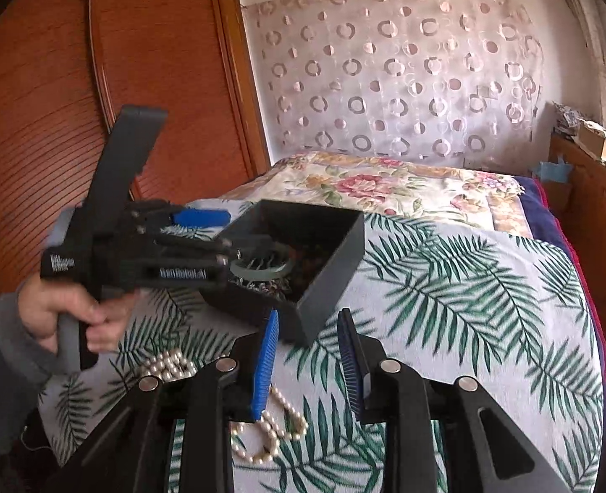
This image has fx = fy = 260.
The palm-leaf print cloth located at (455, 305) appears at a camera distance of 197 millimeters.
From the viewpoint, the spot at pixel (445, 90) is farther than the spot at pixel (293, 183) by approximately 224 millimeters.
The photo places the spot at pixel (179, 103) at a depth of 908 millimeters.
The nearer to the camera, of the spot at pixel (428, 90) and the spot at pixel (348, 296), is the spot at pixel (348, 296).
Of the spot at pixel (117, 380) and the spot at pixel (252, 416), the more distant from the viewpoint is the spot at pixel (117, 380).
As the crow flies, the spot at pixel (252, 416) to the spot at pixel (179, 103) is 1204 millimeters.
